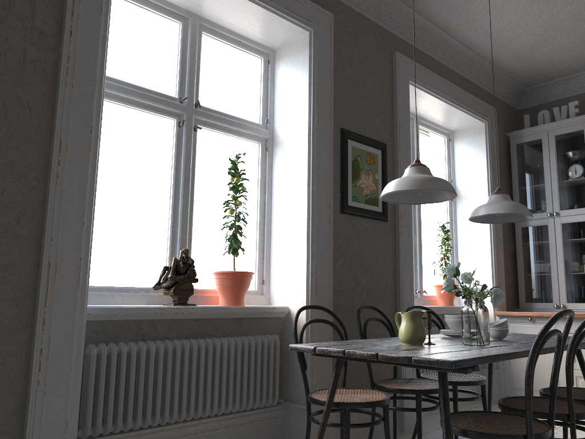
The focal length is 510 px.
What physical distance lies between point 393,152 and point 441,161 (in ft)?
28.1

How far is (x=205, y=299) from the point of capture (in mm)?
3104

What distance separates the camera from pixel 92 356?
92.7 inches

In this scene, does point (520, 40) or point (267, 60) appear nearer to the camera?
point (267, 60)

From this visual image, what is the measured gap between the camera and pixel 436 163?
12.0 metres

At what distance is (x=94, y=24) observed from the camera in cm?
239

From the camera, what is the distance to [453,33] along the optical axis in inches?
177

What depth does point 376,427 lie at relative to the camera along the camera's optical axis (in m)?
3.51

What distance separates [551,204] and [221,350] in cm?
374

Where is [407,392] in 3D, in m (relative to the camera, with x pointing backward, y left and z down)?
(-2.89, -0.53, 0.99)

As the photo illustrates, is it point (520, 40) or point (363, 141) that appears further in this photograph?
point (520, 40)

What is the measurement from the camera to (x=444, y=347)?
2.40m

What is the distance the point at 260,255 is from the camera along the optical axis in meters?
3.48

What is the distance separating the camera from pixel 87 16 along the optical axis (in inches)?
93.4

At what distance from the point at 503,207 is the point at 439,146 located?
9535 millimetres

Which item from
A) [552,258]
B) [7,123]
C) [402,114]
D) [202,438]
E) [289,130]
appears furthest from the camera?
[552,258]

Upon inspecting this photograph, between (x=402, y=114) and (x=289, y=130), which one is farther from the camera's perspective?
(x=402, y=114)

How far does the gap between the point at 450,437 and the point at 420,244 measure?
2.96 metres

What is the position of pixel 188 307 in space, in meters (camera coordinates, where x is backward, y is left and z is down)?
(-2.79, 0.69, 0.49)

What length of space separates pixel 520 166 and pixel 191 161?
3.69m

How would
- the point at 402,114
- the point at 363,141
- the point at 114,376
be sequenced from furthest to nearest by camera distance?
the point at 402,114 > the point at 363,141 > the point at 114,376

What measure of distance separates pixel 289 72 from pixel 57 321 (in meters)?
2.25

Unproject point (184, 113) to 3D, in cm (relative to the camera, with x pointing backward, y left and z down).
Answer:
(-315, 81, -66)
